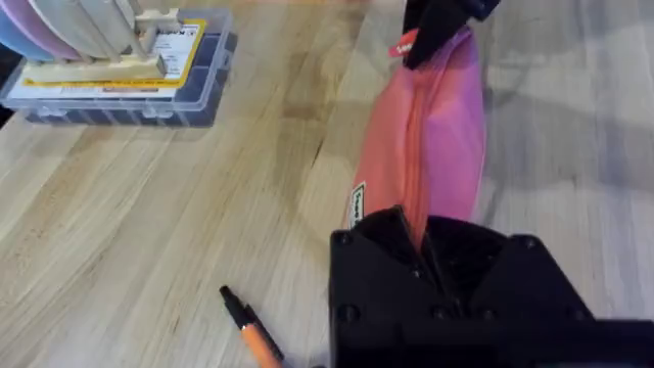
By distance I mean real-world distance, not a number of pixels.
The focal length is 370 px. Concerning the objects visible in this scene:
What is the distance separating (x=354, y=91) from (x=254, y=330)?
0.772 feet

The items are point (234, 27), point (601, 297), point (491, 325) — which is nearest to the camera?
point (491, 325)

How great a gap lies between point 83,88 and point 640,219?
48.0 centimetres

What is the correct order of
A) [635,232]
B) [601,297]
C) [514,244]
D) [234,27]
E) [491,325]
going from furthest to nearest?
[234,27]
[635,232]
[601,297]
[514,244]
[491,325]

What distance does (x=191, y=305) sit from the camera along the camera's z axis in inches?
10.77

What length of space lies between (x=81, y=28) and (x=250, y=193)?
7.50 inches

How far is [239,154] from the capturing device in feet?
1.108

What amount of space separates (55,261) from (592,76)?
50.4cm

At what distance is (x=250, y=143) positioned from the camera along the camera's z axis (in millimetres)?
343

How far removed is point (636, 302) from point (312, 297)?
0.223 meters

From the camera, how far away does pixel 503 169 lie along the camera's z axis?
312mm

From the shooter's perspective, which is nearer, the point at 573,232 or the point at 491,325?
the point at 491,325

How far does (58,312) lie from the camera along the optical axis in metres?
0.278

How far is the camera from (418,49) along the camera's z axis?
236 millimetres

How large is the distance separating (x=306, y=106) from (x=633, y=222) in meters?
0.284

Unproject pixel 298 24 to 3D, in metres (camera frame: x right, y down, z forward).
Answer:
(-0.029, -0.186, 0.422)

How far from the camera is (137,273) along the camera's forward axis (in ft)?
0.948

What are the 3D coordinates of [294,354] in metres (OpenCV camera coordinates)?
(-0.020, 0.113, 0.252)

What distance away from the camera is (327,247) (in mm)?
288

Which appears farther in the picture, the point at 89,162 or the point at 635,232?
the point at 89,162

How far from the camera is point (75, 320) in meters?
0.274

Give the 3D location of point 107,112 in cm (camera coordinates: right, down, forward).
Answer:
(-20.3, -7.1, 35.0)

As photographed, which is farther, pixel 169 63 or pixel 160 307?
pixel 169 63
